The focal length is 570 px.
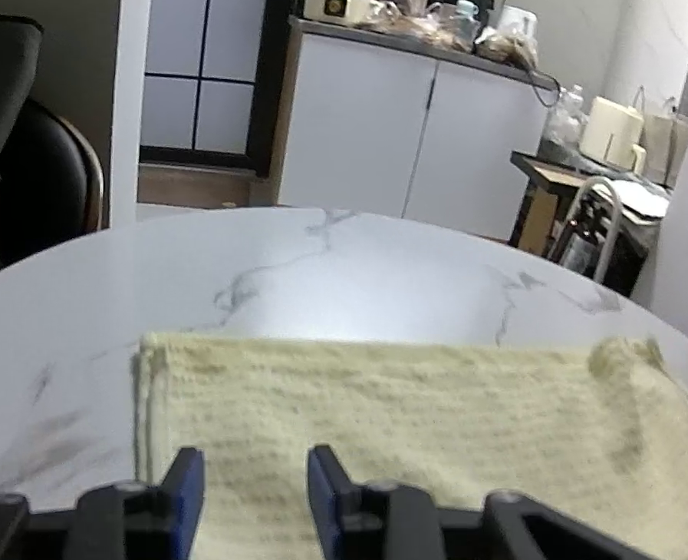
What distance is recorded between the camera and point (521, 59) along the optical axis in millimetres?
1935

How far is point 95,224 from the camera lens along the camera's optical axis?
1.881ft

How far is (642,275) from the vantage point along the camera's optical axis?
125.3 centimetres

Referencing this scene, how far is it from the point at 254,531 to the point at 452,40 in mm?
2098

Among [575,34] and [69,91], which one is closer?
[69,91]

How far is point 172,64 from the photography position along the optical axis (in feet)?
7.47

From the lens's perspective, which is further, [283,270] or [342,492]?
[283,270]

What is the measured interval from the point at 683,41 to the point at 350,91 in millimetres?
1517

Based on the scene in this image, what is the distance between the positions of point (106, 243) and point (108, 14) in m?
0.46

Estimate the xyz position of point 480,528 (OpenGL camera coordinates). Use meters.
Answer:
(0.027, -0.045, -0.096)

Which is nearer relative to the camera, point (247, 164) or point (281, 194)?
point (281, 194)

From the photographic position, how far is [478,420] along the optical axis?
0.826ft

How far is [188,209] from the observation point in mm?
2120

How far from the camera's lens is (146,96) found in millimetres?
2329

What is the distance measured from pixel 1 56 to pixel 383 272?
48.7 cm

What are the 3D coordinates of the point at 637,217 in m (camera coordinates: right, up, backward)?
(0.703, 0.158, -1.217)

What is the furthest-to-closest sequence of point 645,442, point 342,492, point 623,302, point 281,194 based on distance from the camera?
1. point 281,194
2. point 623,302
3. point 645,442
4. point 342,492

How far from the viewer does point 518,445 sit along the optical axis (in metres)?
0.24

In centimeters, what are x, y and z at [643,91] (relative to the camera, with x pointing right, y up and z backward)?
(139.2, 86.8, -223.4)

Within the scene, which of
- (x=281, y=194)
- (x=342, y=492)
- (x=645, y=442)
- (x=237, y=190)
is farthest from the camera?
(x=237, y=190)

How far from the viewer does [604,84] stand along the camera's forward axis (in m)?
2.52

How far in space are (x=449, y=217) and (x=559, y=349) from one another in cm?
193.0

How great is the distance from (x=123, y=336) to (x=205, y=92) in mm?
2334
